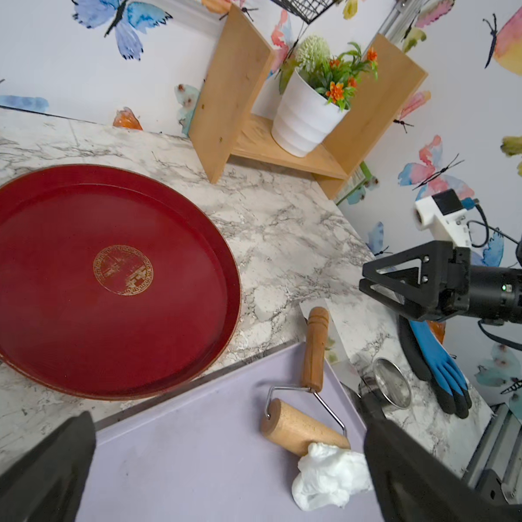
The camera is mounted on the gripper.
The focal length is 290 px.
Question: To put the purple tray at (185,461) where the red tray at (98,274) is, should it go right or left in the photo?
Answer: Left.

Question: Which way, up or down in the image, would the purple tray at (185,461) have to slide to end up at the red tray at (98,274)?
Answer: Up.

